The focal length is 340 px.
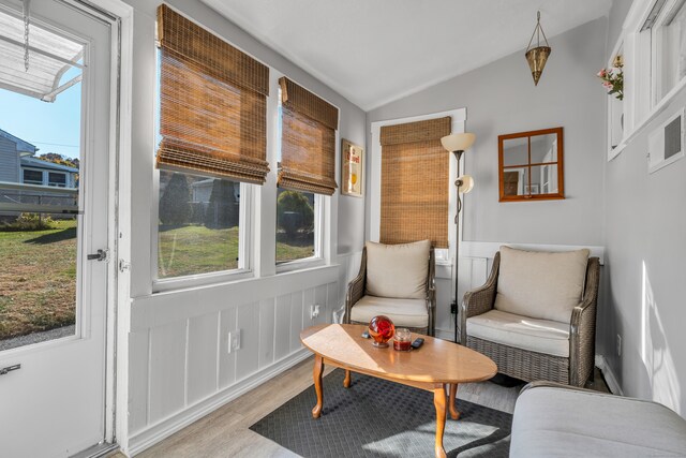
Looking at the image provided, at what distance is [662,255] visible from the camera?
59.6 inches

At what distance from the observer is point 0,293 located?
138cm

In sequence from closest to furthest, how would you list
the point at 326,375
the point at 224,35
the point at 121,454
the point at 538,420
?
the point at 538,420
the point at 121,454
the point at 224,35
the point at 326,375

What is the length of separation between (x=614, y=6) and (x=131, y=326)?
12.4 ft

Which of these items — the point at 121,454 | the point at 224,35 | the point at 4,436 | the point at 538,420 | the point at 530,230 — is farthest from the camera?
the point at 530,230

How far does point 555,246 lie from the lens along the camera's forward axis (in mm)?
2920

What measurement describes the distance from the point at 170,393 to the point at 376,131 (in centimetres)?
303

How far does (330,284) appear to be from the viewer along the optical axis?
3.19 meters

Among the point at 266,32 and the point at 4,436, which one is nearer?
the point at 4,436

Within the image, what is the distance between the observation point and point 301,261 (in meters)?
2.98

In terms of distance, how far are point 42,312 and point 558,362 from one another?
278cm

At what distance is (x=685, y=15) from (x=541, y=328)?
5.82ft

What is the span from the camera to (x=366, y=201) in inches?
150

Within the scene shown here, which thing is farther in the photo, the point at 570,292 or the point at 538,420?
the point at 570,292

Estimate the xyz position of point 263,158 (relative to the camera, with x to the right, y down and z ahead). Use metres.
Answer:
(-0.56, -0.49, 2.38)

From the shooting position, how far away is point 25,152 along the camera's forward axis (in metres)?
1.45

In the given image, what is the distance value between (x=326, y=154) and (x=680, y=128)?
7.70ft

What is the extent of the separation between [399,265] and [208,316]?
1732 millimetres

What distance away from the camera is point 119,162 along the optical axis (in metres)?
1.69

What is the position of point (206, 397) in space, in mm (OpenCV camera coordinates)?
(-808, 995, 2016)

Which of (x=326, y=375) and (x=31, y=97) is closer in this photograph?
(x=31, y=97)

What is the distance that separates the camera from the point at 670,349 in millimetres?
1400

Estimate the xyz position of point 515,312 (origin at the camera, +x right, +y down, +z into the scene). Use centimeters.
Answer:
(134, 65, 266)
